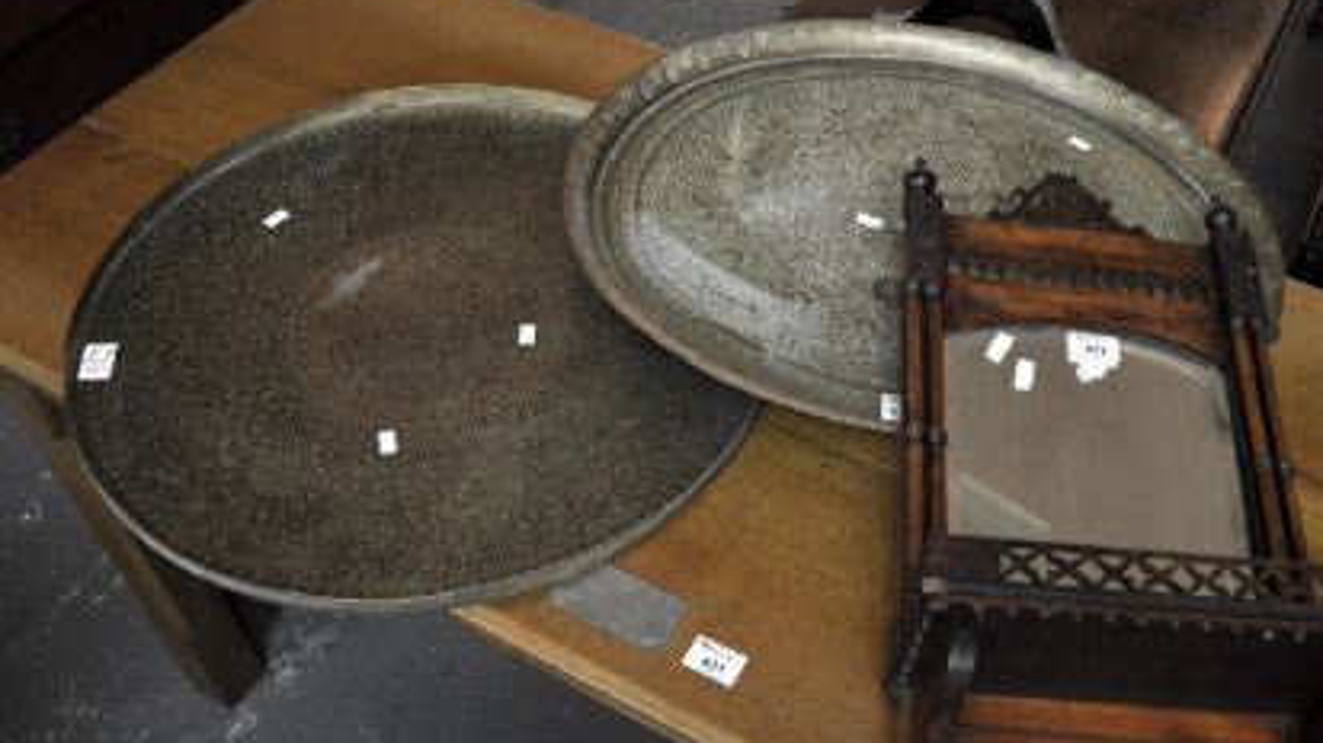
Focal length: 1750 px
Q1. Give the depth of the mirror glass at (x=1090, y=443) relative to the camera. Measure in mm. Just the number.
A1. 1254

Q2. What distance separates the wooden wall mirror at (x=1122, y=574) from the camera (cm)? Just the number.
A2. 109.2

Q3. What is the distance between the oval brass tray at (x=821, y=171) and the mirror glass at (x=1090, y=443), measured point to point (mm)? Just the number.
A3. 361

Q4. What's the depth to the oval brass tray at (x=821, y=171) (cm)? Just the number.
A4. 145.7

